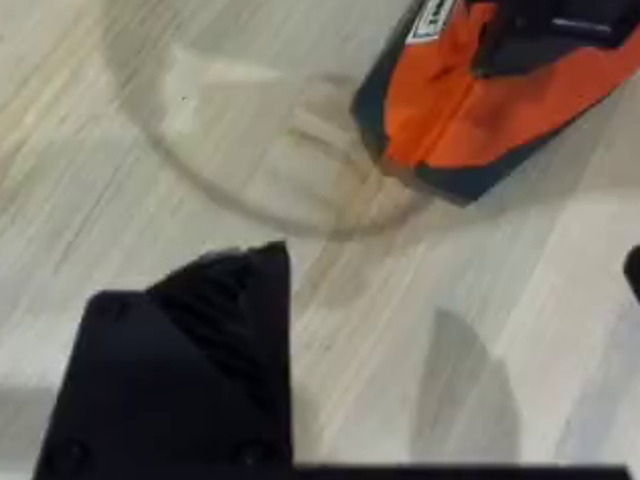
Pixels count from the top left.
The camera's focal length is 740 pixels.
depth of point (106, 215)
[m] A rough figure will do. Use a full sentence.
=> The camera is separated from point (106, 215) by 0.32 m.
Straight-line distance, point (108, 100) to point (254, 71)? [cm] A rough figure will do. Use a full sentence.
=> The actual distance between point (108, 100) and point (254, 71) is close to 7 cm.
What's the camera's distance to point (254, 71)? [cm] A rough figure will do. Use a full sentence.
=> The camera sees point (254, 71) at a depth of 35 cm.
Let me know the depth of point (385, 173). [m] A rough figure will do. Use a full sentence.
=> In this image, the depth of point (385, 173) is roughly 0.36 m.
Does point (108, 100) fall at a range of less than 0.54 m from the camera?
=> Yep
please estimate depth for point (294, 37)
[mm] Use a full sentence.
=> Point (294, 37) is at a depth of 364 mm.
